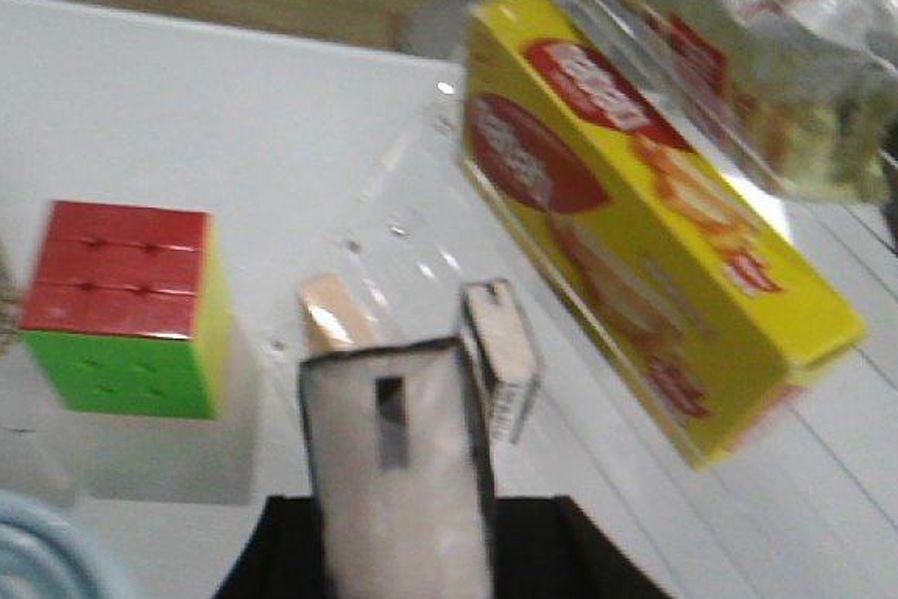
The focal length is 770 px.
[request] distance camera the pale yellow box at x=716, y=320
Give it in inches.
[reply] I'd say 11.0 inches.
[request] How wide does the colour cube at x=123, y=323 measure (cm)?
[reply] Close to 11.7 centimetres.
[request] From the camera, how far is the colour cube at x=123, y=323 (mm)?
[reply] I'd say 401 millimetres.
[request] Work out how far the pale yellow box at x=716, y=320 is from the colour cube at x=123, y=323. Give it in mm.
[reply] About 286 millimetres.
